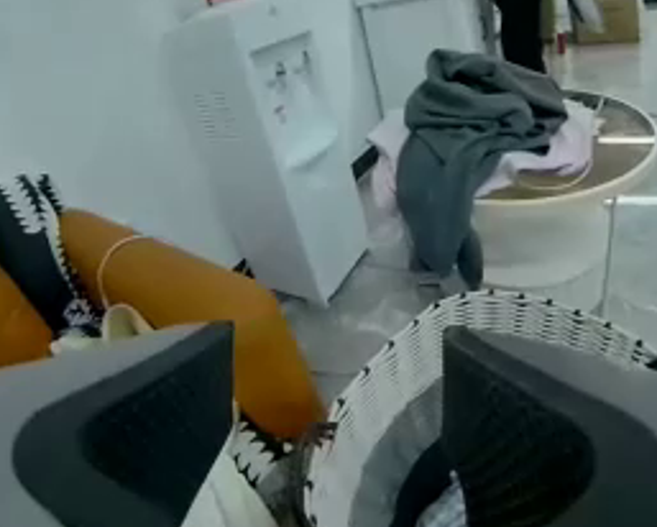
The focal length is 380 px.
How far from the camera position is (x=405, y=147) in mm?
697

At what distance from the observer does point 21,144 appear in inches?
26.74

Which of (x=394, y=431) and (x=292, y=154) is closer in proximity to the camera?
(x=394, y=431)

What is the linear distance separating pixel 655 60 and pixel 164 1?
10.410ft

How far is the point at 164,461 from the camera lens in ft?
0.26

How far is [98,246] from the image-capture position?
600mm

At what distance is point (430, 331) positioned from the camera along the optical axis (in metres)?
0.52

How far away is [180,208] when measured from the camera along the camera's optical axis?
1.04 metres

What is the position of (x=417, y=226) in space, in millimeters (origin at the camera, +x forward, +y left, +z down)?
(648, -151, -59)

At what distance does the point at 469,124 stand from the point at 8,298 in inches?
32.46

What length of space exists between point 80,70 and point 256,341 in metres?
0.77

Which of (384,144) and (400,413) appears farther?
(384,144)

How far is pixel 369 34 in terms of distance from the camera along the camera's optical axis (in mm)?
1527

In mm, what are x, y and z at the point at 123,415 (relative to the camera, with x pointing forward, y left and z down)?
(64, 34, 28)

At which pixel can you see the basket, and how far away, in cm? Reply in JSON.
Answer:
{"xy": [545, 326], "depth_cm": 47.2}

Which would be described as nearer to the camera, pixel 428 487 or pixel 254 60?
pixel 428 487

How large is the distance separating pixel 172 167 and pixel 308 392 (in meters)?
0.75

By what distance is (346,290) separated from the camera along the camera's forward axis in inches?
46.60
